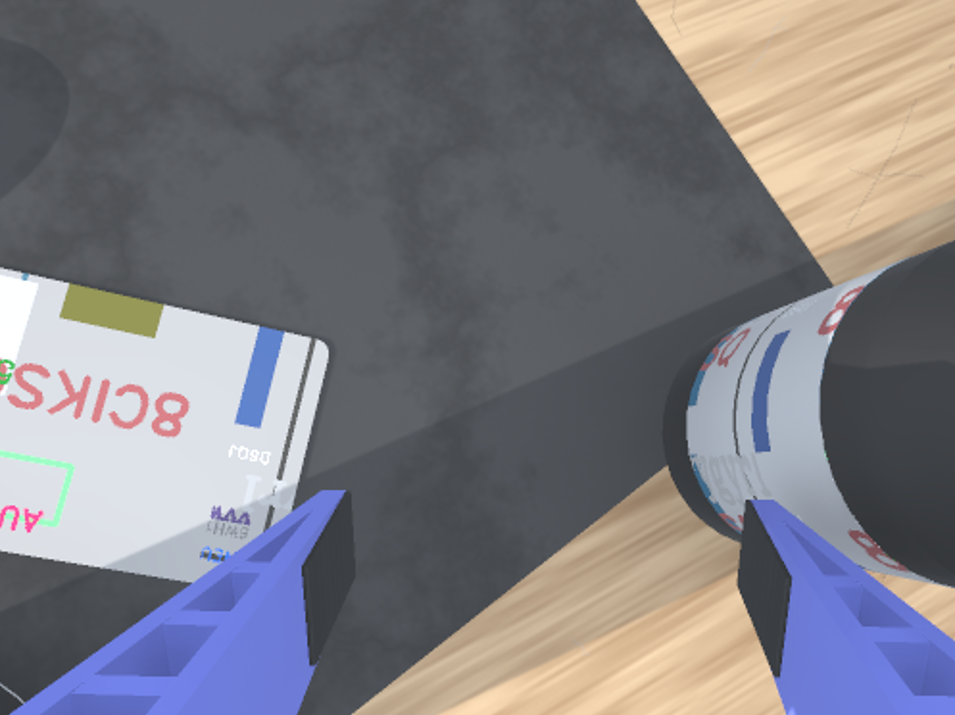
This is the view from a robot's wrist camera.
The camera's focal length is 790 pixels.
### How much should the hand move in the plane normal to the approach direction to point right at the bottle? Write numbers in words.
five centimetres to the right, three centimetres up

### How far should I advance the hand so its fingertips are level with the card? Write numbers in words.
three centimetres

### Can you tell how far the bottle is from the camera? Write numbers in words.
ten centimetres

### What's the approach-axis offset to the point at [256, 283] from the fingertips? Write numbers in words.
five centimetres

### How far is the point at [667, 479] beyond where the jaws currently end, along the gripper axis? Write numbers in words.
five centimetres

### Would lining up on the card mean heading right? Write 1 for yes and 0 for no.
0

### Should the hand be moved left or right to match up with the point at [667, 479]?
right

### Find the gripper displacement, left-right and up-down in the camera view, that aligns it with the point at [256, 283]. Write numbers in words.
six centimetres to the left, three centimetres up

